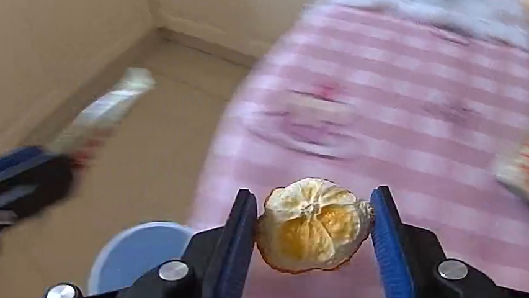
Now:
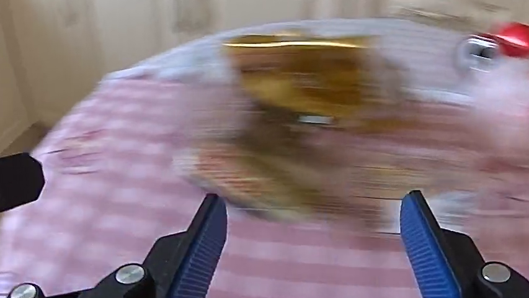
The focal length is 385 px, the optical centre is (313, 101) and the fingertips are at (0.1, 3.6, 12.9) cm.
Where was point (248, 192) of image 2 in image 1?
out of view
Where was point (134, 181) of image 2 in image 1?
[421, 183]
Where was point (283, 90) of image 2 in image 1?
out of view
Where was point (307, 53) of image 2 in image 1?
out of view
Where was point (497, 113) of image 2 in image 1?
out of view
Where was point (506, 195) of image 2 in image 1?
out of view
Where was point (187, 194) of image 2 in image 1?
[506, 207]
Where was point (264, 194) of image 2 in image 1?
out of view
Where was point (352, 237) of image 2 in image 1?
out of view
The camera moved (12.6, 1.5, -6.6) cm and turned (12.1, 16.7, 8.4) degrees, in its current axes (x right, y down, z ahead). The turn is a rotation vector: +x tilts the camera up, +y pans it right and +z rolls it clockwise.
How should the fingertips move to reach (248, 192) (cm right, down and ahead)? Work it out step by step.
Same point in image 1: out of view, so can't triangulate
Estimated depth ≈ 21.8 cm
Right of the camera ≈ -3.8 cm
Down from the camera ≈ 5.3 cm
Offset = (right, down, depth) - fingertips = (-3.8, 5.3, 21.8) - (0.1, 3.6, 12.9) = (-3.9, 1.7, 8.9) cm
Would the fingertips close on that exact spot? no
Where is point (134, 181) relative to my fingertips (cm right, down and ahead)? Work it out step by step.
Same point in image 1: (421, 183)
Lens distortion: too large to triangulate
Estimated depth ≈ 23.1 cm
Right of the camera ≈ -11.9 cm
Down from the camera ≈ 5.3 cm
Offset = (right, down, depth) - fingertips = (-11.9, 5.3, 23.1) - (0.1, 3.6, 12.9) = (-12.0, 1.7, 10.2) cm
Would the fingertips close on that exact spot? no
